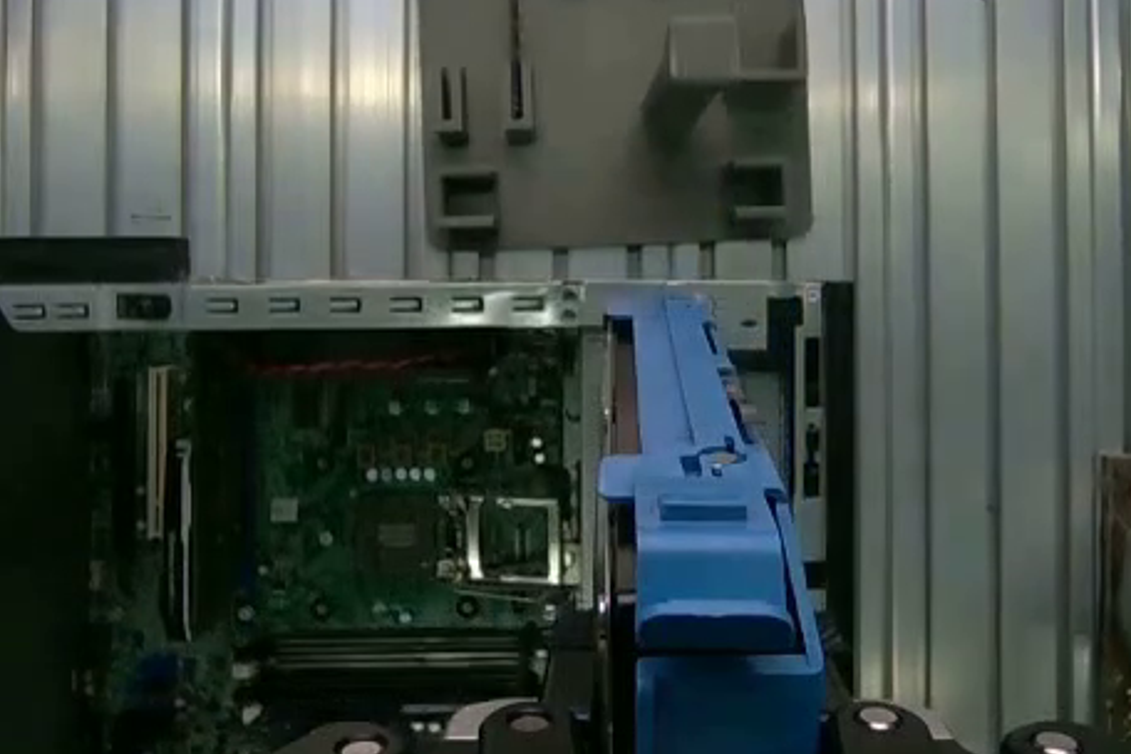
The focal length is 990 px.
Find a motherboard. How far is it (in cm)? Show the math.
Location: (338, 519)
Opposite edges: (89, 572), (575, 567)
Size in pixels = sqrt((575 - 89)^2 + (572 - 567)^2) = 486 px
Actual size: about 25.0 cm
Distance from the camera = focal length * actual size / size in pixels = 990 * 25.0 / 486 = 50.9 cm
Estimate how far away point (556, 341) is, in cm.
51.4
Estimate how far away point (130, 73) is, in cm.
52.5
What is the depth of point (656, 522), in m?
0.13
